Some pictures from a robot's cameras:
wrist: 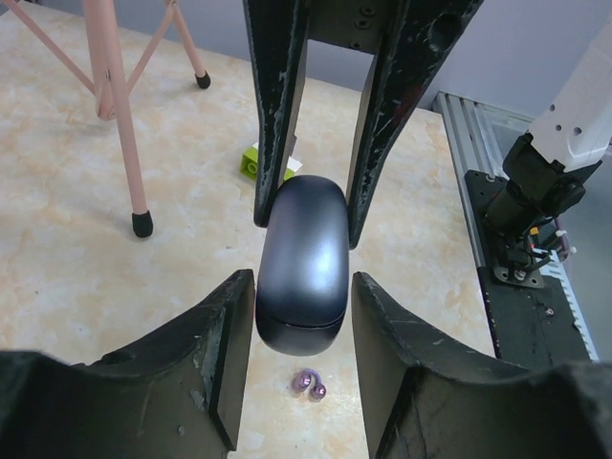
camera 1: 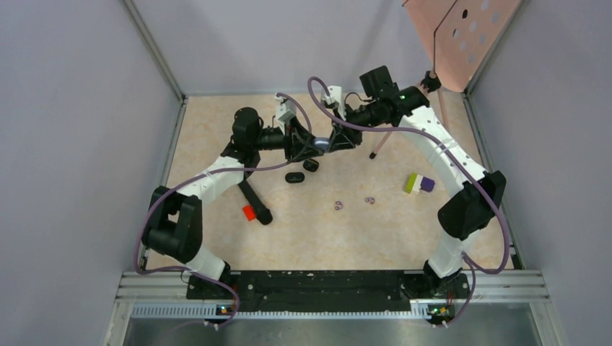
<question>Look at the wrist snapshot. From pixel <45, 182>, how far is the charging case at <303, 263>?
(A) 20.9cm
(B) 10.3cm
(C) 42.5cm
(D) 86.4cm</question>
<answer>(C)</answer>
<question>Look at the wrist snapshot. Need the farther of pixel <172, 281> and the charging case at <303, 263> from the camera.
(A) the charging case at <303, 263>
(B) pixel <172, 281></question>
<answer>(B)</answer>
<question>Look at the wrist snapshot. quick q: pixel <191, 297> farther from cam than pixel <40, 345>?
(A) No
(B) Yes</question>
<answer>(B)</answer>
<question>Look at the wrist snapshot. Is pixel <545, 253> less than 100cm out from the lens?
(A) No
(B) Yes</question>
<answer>(B)</answer>
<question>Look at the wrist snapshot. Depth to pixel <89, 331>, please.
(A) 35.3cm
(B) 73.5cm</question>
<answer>(A)</answer>
